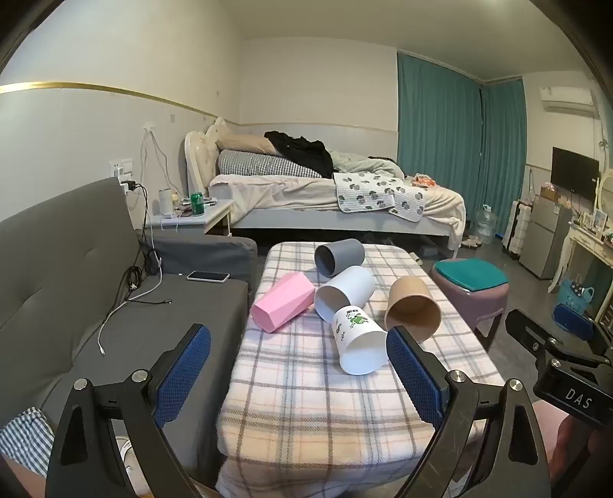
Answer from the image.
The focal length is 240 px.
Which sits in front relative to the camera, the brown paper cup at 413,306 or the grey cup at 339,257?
The brown paper cup.

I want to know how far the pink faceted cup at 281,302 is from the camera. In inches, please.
13.5 inches.

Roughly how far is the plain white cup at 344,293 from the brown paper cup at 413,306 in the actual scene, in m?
0.145 meters.

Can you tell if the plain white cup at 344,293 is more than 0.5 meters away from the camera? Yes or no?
No.

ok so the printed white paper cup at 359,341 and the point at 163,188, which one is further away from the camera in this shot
The point at 163,188.

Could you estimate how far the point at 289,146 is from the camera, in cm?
171.3 centimeters.

